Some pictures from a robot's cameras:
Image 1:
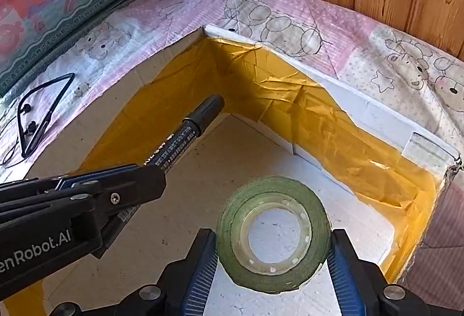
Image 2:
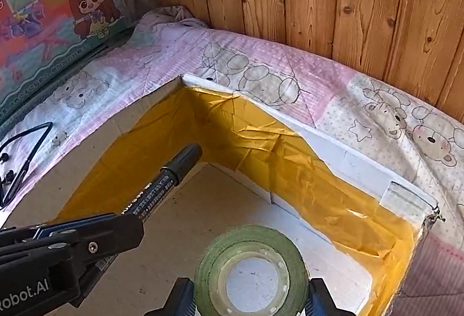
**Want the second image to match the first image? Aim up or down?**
down

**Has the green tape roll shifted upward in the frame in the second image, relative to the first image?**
no

